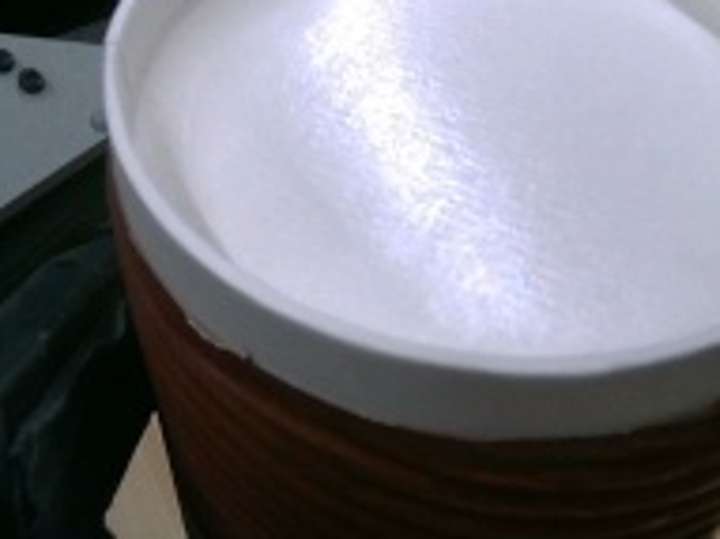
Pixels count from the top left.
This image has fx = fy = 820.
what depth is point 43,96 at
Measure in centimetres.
It's about 14.0 cm away.
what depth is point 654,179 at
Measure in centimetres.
It's about 7.2 cm away.
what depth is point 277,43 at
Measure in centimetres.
It's about 8.0 cm away.
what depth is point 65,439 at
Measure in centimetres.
It's about 7.1 cm away.
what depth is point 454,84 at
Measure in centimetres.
It's about 7.8 cm away.
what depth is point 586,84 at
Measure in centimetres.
It's about 7.8 cm away.
